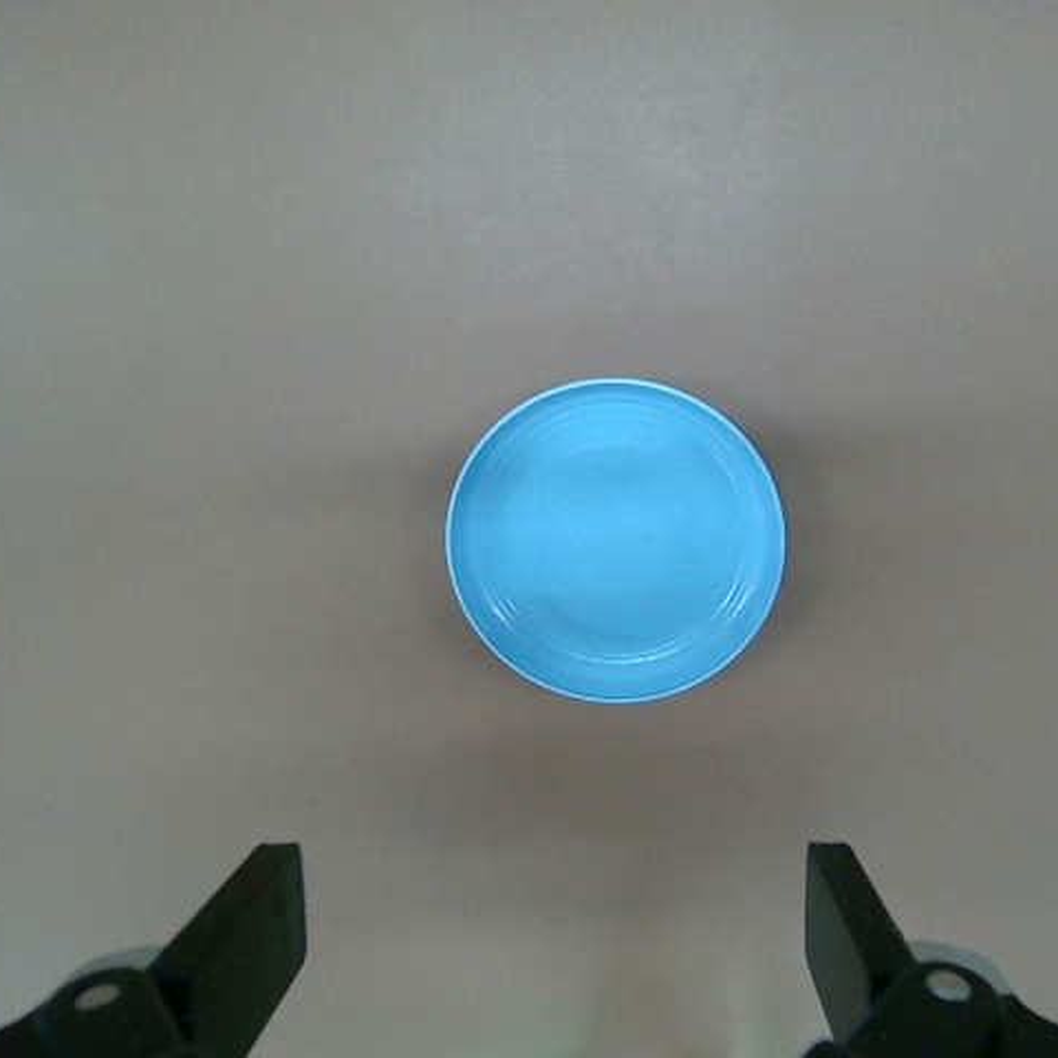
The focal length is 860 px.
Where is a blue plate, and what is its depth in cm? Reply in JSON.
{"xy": [616, 523], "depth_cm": 51.6}
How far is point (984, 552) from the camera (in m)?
0.52
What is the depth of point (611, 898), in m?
0.59
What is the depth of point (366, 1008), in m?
0.63
